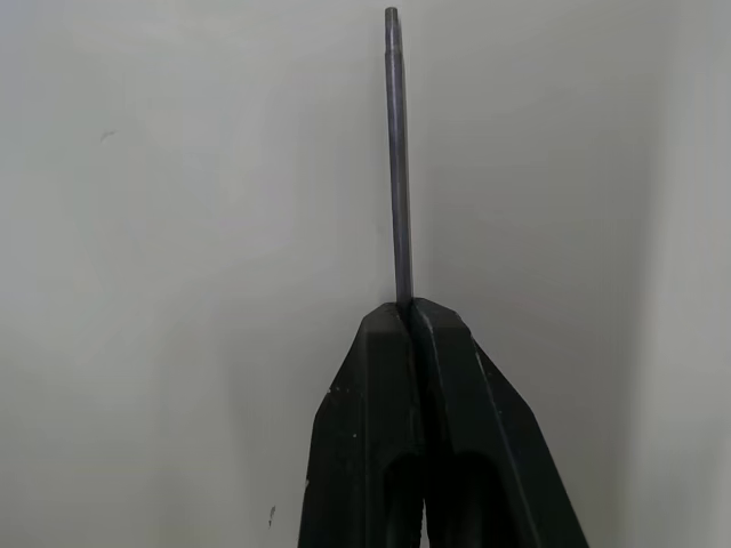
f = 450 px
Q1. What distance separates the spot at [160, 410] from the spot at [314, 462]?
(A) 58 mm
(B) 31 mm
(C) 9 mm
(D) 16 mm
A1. A

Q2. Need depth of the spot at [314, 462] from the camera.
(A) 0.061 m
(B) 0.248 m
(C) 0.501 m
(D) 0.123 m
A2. A

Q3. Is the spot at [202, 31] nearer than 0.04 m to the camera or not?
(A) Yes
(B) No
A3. B

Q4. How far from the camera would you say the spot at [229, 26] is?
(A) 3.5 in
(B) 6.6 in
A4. A

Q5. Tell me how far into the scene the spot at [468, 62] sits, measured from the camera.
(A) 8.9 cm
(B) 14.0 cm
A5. A

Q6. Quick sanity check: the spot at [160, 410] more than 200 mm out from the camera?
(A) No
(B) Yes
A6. A

